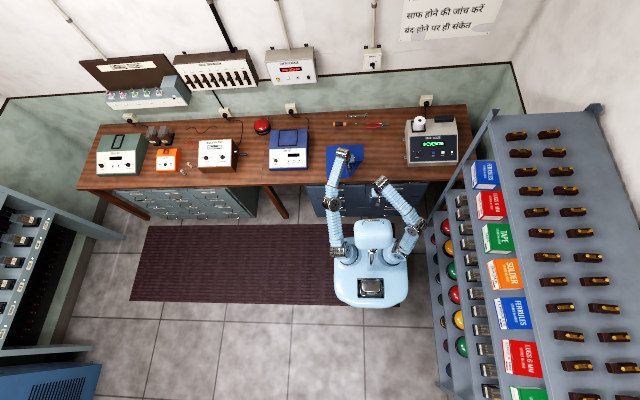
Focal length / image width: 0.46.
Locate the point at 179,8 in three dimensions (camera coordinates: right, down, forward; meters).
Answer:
(-0.760, -1.036, 1.654)

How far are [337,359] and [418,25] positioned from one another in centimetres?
238.8

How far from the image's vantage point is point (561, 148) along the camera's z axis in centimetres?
117.7

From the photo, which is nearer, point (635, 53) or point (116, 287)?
point (635, 53)

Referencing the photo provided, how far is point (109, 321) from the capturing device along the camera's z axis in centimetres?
277.8

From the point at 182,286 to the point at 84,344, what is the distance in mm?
969

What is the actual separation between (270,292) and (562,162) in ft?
7.435

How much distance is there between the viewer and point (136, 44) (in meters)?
1.875

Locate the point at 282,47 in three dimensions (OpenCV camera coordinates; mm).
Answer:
(-228, -929, 1862)

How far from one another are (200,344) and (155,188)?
1.366 metres

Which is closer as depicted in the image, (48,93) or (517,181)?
(517,181)

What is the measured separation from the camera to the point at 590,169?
3.708 ft

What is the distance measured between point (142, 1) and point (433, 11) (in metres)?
1.546

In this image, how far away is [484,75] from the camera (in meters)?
2.011

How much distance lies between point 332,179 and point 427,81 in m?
0.958

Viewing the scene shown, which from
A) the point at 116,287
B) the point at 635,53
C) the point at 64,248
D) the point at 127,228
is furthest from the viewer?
the point at 127,228

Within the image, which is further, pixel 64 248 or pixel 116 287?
pixel 116 287

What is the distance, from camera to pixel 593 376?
88.8 centimetres

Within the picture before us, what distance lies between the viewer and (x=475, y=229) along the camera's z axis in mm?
1452

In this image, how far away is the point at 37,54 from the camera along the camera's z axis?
6.459ft

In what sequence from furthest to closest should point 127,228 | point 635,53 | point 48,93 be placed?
point 127,228 > point 48,93 > point 635,53

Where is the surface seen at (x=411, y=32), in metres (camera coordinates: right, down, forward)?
(0.519, -0.951, 1.735)

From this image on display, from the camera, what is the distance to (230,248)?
2.909 metres
